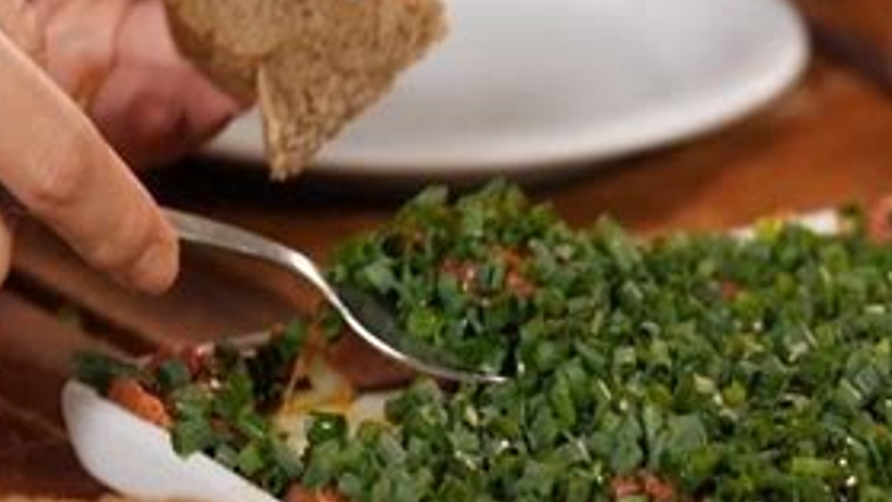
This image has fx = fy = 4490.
Q: Where along the depth axis is the white ceramic dish at x=561, y=59, counting from the camera (meters)? Round it.
A: 1.6
